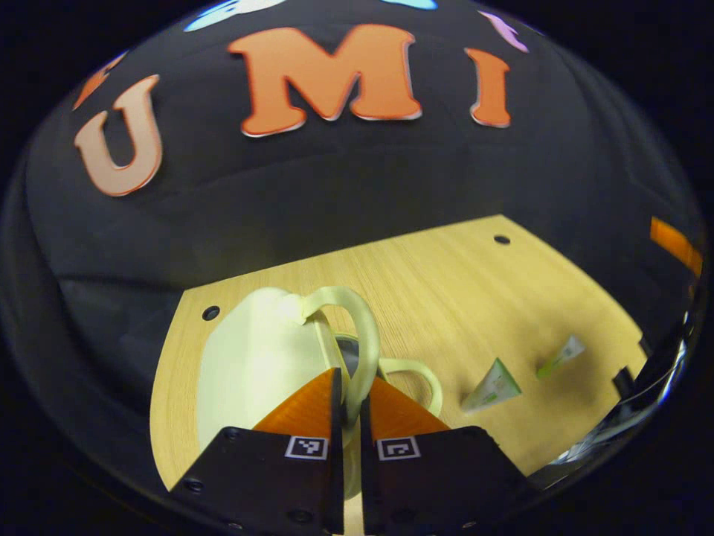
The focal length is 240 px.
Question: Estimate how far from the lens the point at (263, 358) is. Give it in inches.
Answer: Approximately 5.4in.

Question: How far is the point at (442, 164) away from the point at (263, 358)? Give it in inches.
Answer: Approximately 21.3in.

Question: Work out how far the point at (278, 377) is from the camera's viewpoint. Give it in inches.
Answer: Approximately 4.9in.

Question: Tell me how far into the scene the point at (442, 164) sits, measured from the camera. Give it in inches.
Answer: Approximately 18.7in.

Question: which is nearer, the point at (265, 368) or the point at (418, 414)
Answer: The point at (418, 414).

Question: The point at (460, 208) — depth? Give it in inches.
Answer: Approximately 21.9in.

